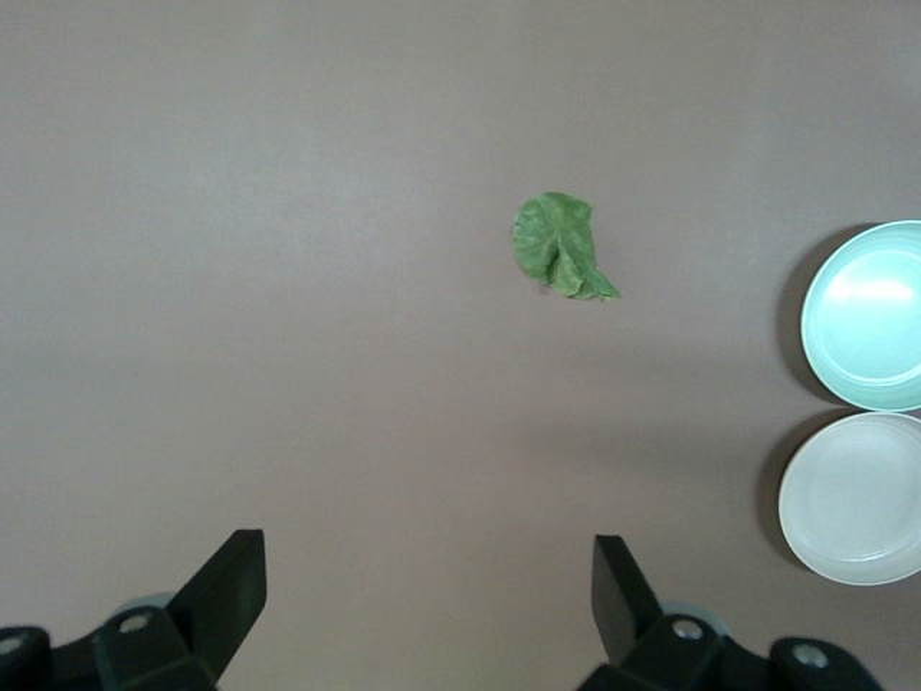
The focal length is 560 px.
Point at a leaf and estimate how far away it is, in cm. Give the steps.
Location: (551, 231)
Endpoints: (541, 194), (573, 297)
Apparent span = sqrt((573 - 541)**2 + (297 - 194)**2) = 108 px
True span ~ 11.4 cm
Distance from the camera = focal length * true span / apparent span = 560 * 11.4 / 108 = 59.1 cm
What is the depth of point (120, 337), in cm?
62.8
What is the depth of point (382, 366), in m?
0.622
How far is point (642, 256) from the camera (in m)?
0.597
